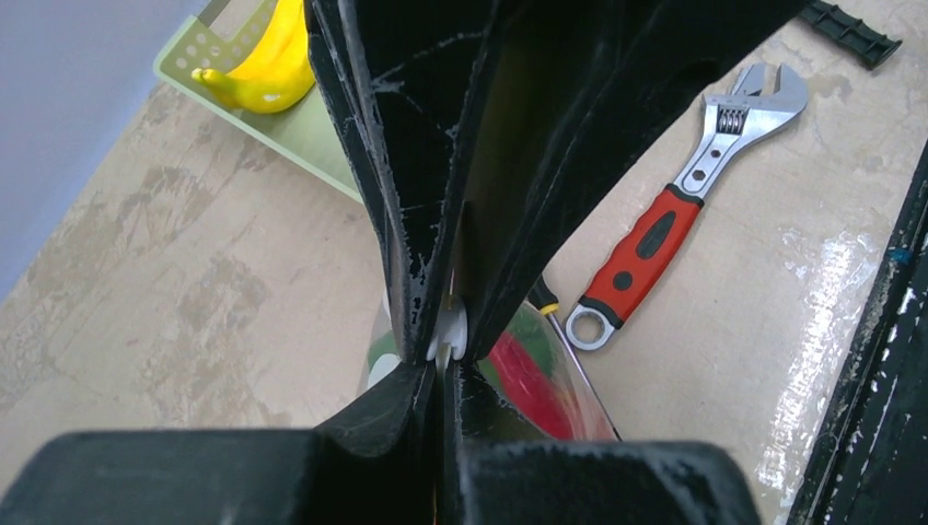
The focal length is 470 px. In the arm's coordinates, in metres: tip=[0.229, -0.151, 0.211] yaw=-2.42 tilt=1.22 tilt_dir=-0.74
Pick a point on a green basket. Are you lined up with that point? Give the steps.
Green basket: at (294, 131)
Spot straight below the gripper: (542, 397)
Offset right in the picture: about -0.222 m
Offset up in the picture: about 0.250 m
Picture right, in the arm's axes = (cos(yaw), sin(yaw)) = (cos(-2.42), sin(-2.42)) = (-0.751, -0.661)
Picture up, in the arm's axes = (-sin(yaw), cos(yaw)) = (0.661, -0.751)
Move = offset right * picture right + offset up * picture up = -0.222 * (-0.751, -0.661) + 0.250 * (0.661, -0.751) = (0.332, -0.041) m
Target = tip + move = (0.229, -0.151) + (0.332, -0.041) = (0.561, -0.192) m
Distance to move = sqrt(0.332^2 + (-0.041)^2) = 0.335 m
Lined up (within 0.02 m)? 0.335 >= 0.02, so no
